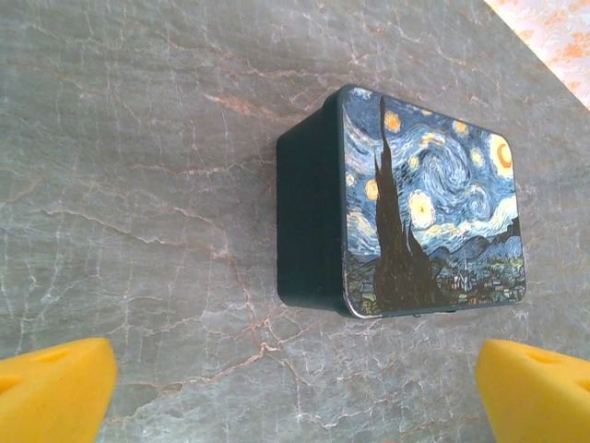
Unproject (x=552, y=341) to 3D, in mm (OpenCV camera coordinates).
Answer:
(306, 140, 419)

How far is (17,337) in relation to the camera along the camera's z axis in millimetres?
169

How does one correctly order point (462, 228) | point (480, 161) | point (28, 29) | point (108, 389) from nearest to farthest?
point (108, 389), point (28, 29), point (462, 228), point (480, 161)

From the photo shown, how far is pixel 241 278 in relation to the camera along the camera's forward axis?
23.2 centimetres

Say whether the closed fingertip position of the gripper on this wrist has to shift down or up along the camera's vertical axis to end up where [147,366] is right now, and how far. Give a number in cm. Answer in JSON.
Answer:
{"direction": "down", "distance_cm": 4.4}

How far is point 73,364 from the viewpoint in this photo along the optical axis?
0.078 m

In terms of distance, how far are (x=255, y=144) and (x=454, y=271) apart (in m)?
0.154

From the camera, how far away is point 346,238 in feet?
0.606

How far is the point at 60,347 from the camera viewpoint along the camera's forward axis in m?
0.085

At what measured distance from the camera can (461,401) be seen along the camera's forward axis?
322 mm

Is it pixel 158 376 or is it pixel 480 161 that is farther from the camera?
pixel 480 161

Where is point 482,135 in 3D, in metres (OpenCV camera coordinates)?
(0.141, -0.064, 0.264)

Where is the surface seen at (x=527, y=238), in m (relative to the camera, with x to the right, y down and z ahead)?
(0.279, 0.019, 0.422)

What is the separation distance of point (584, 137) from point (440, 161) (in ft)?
1.604

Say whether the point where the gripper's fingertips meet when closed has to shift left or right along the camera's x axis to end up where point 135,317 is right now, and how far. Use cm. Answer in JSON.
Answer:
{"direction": "left", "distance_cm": 8.6}

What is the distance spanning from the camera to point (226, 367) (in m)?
0.218

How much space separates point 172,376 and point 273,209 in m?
0.120

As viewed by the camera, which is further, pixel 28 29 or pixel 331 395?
pixel 331 395

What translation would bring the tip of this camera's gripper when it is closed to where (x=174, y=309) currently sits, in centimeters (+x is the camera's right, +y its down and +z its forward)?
(-6.8, 1.5, 11.4)

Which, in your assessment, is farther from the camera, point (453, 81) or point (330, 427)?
point (453, 81)

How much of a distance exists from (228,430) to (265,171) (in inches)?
6.49

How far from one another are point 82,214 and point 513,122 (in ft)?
1.571

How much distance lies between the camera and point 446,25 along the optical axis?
40.1cm

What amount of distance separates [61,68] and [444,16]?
1.279 feet

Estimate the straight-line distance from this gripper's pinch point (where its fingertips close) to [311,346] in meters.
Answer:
0.166

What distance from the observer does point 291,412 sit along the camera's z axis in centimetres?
23.6

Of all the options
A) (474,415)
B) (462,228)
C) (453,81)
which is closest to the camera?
(462,228)
